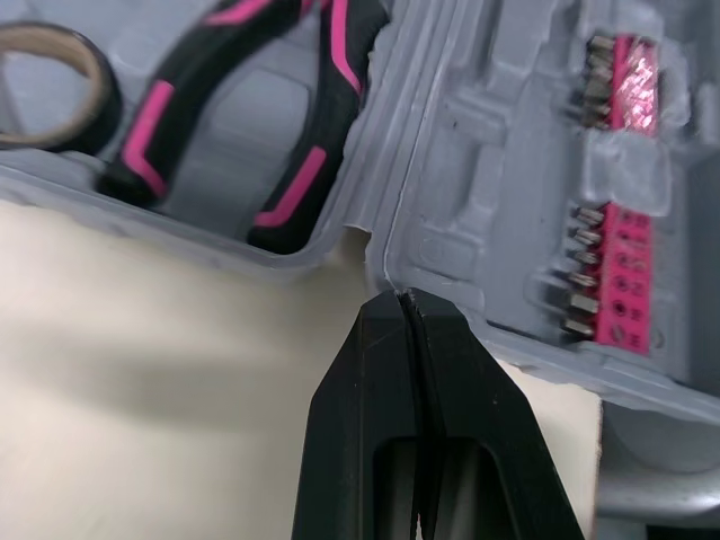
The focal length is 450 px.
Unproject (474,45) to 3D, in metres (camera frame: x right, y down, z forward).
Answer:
(0.041, -0.079, 0.156)

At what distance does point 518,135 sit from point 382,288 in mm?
84

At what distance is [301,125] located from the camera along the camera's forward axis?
136mm

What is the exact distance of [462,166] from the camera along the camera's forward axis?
142mm

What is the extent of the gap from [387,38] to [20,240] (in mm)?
121

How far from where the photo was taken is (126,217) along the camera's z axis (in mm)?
102

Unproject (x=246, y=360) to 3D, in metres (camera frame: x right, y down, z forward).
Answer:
(-0.029, 0.023, 0.114)

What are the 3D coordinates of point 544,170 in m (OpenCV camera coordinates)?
(0.063, -0.034, 0.151)

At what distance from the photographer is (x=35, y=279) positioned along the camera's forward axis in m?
0.110

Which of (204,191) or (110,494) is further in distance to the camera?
(204,191)

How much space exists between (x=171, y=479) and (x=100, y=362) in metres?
0.033

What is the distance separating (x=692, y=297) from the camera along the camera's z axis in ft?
0.486

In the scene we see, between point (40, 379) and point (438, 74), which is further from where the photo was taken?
point (438, 74)

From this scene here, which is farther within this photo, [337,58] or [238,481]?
[337,58]

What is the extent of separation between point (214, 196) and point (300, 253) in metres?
0.034

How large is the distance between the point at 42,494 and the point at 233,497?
0.041 meters

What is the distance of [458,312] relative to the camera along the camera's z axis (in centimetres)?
8.2

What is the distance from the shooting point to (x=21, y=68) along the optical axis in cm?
12.2

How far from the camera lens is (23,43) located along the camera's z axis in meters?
0.124

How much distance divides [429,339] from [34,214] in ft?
0.353

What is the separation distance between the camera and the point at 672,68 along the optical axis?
17.5 centimetres
